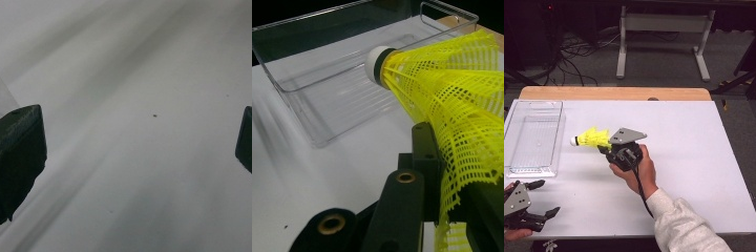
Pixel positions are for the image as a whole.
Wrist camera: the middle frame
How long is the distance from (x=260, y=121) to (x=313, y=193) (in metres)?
0.133

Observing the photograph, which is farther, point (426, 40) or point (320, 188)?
point (426, 40)

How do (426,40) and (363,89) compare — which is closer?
(426,40)

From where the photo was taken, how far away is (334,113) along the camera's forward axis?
298 mm

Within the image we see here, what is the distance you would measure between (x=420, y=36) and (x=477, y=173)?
41.2 cm

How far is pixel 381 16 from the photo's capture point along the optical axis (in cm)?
39.7

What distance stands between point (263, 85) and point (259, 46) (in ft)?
0.197

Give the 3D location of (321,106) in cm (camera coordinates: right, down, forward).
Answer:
(-7.1, -2.5, 31.1)

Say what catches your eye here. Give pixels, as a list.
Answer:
- yellow plastic mesh shuttlecock (477,105)

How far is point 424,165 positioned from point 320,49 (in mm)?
362

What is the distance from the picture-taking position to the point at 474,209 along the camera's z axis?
0.064m

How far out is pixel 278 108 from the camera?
0.318m

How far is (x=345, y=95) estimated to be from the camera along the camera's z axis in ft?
1.058

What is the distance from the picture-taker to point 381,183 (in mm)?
223

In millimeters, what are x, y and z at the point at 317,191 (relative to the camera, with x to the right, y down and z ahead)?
(-55, 62, 226)

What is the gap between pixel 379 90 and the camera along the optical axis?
320 millimetres

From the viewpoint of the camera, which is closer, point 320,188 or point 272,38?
point 320,188

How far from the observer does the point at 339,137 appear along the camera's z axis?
272 millimetres
